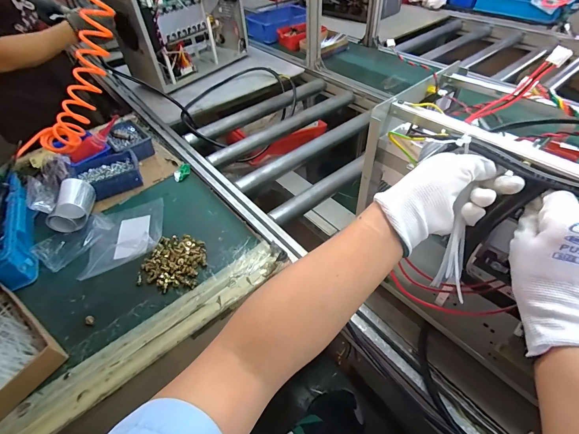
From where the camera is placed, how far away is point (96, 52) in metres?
0.697

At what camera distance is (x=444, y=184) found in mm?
284

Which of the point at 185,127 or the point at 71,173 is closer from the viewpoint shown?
the point at 71,173

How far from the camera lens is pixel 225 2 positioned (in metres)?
1.249

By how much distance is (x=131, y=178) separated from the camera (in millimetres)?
716

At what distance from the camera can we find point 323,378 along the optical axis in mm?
1131

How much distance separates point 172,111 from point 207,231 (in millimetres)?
602

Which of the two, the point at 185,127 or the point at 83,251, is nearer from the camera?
the point at 83,251

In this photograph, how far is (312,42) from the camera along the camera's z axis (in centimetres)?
115.1

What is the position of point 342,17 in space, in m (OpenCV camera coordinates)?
(0.338, -1.262, 1.934)

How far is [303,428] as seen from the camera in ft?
1.972

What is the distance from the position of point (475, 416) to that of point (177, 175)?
72.9cm

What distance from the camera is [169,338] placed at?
484 mm

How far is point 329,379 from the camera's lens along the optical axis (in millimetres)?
1124

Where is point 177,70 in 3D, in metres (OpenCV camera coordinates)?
(-0.426, -0.560, 1.166)

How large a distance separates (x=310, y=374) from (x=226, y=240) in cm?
77.7

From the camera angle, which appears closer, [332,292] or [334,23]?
[332,292]

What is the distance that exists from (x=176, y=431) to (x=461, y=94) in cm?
52.7

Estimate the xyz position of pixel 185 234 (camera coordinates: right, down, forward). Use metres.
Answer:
(-0.210, 0.036, 0.621)

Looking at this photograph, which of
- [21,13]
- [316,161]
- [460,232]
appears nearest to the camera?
[460,232]

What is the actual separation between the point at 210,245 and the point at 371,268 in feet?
1.316

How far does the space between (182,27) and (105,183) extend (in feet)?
2.459

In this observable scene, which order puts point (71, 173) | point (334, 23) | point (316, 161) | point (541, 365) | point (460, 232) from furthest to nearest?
point (334, 23), point (316, 161), point (71, 173), point (460, 232), point (541, 365)
